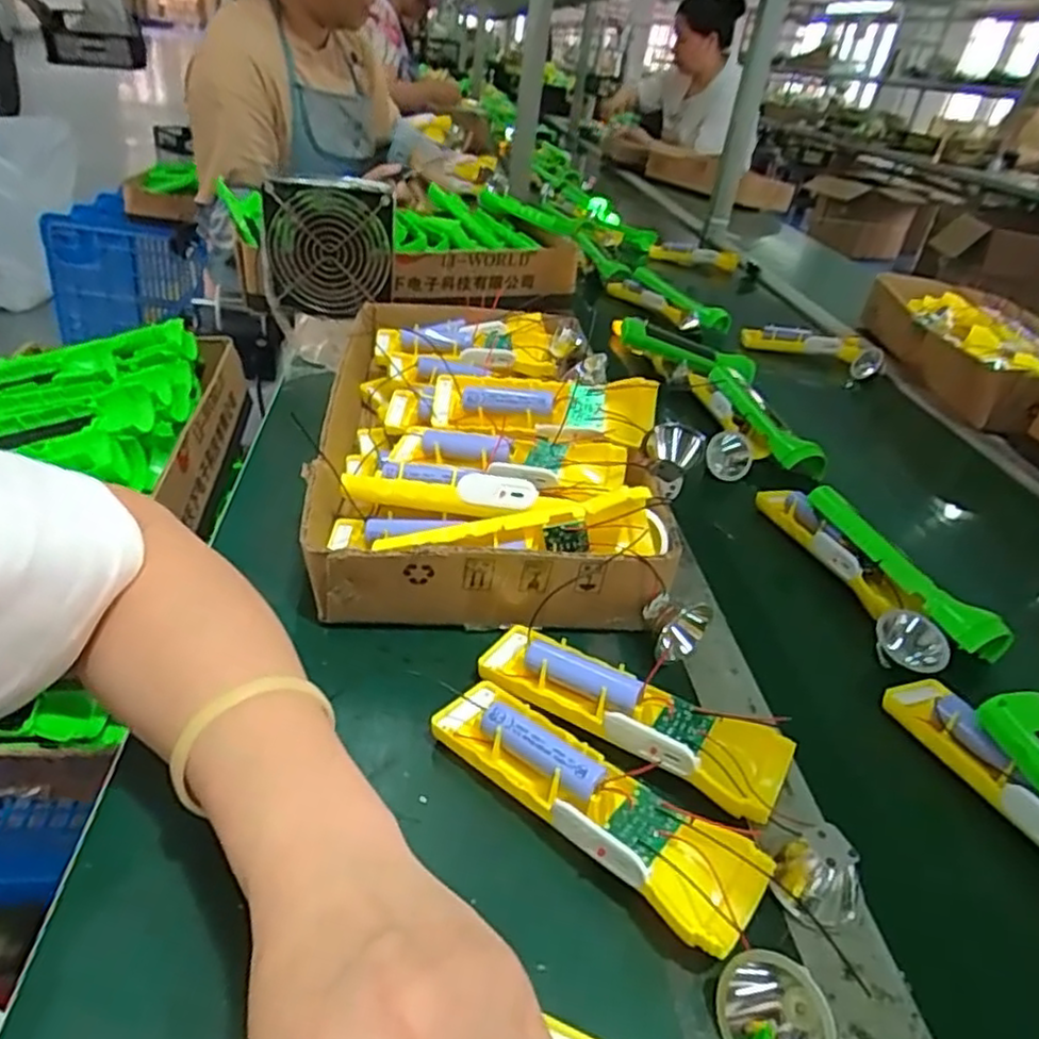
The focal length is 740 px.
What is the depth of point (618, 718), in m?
0.373
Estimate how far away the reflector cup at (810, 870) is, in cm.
32.4
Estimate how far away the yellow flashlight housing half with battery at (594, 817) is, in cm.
34.0
